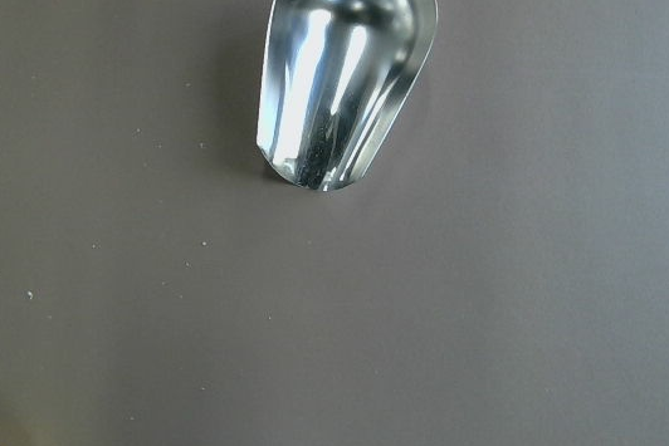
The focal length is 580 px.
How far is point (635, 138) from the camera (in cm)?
35.7
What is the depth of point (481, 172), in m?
0.359
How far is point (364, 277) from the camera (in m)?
0.352
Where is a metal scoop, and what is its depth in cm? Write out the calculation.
Position in the image: (352, 13)
Opposite edges: (270, 27), (427, 55)
Apparent span = sqrt((427 - 270)^2 + (55 - 27)^2) = 159 px
Actual span: about 9.4 cm
Depth = focal length * actual span / apparent span = 580 * 9.4 / 159 = 34.3 cm
